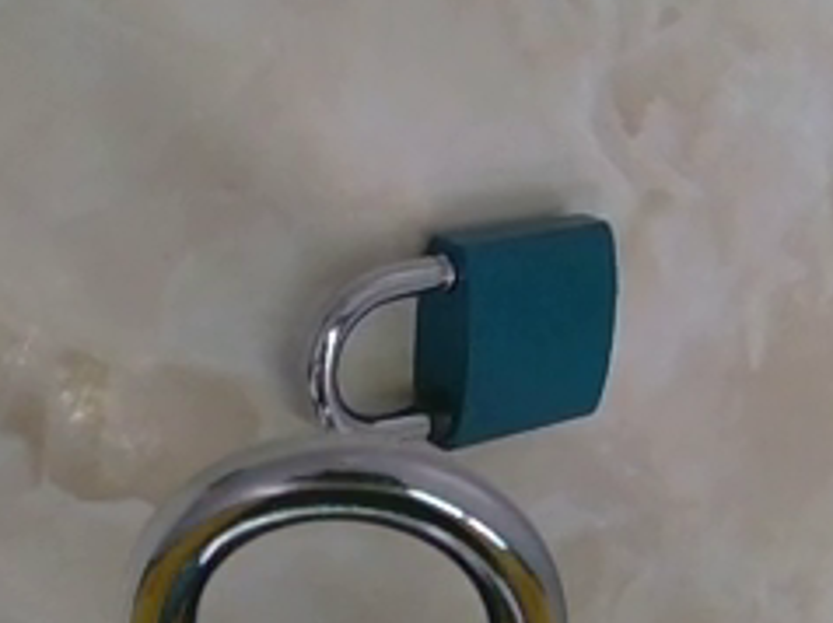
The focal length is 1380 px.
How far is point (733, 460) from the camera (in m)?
0.303
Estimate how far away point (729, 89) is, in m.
0.272
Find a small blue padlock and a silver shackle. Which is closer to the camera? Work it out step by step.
Small blue padlock: at (512, 295), depth ≈ 23.3 cm
Silver shackle: at (390, 484), depth ≈ 8.2 cm
Comparison: 8.2 < 23.3
Closer: silver shackle
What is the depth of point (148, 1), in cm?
19.7
